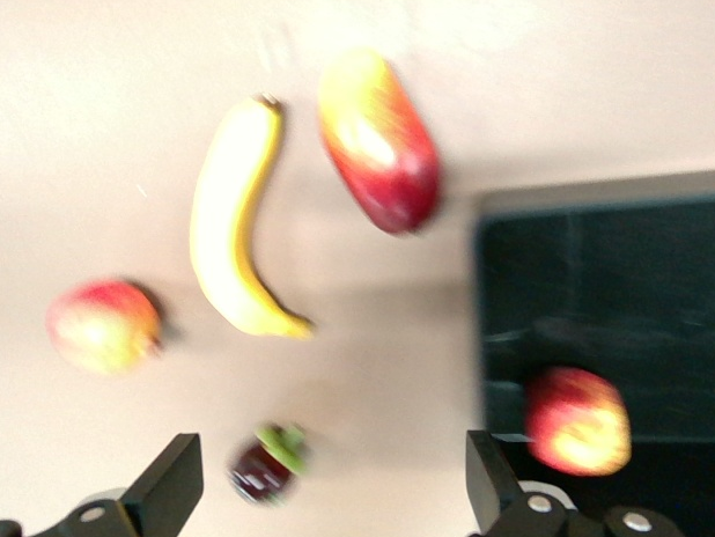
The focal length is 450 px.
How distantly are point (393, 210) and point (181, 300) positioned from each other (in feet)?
0.737

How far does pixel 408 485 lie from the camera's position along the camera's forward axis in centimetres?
43.0

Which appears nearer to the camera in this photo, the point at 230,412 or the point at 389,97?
the point at 389,97

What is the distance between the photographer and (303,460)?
0.435m

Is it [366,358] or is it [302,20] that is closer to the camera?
[302,20]

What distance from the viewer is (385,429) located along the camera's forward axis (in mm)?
411

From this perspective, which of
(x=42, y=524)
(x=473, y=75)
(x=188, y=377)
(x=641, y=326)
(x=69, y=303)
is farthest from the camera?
(x=42, y=524)

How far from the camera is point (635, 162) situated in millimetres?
295

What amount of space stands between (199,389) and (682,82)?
0.455m

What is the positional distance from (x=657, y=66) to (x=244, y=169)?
27.6 cm

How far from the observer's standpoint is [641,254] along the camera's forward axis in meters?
0.314

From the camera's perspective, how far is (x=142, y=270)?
15.74 inches

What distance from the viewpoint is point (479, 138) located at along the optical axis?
30.9cm

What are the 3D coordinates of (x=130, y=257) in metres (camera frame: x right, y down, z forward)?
(-0.201, -0.010, 0.398)

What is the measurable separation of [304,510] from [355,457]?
0.099 m

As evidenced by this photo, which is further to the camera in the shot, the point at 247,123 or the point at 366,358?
the point at 366,358

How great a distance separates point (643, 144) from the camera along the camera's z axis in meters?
0.291

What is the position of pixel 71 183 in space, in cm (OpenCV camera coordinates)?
(-24.3, -7.2, 38.3)

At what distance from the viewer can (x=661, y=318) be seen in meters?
0.327

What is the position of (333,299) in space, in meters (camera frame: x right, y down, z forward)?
(-0.020, 0.026, 0.374)

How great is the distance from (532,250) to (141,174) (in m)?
0.314

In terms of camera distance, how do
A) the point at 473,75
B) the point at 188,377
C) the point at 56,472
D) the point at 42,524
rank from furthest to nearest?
1. the point at 42,524
2. the point at 56,472
3. the point at 188,377
4. the point at 473,75

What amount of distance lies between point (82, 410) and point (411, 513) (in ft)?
1.185
